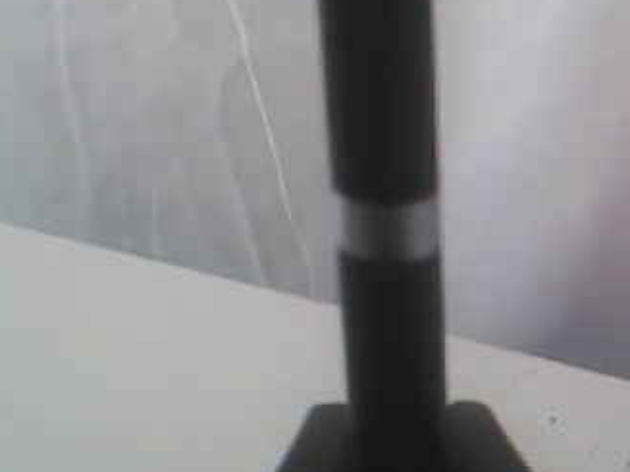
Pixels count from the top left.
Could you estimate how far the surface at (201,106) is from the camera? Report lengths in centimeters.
54.0 cm
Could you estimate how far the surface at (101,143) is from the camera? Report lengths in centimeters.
61.0 cm
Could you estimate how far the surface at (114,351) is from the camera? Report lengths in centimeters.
43.5 cm
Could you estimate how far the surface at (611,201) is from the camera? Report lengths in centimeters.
41.8 cm
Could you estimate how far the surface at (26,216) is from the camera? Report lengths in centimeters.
70.9 cm
